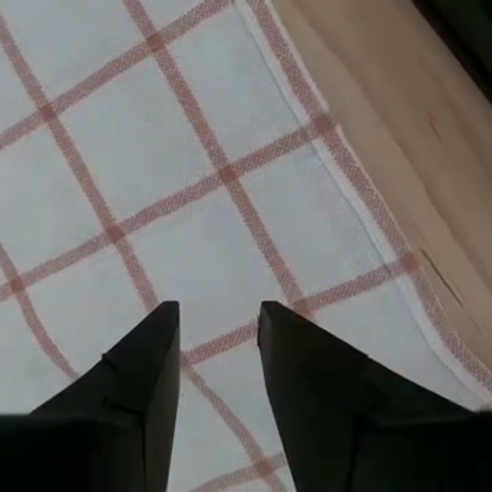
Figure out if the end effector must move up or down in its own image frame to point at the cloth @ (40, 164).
up

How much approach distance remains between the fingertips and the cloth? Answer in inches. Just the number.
4.4

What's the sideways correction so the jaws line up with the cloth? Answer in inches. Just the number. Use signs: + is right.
-3.0

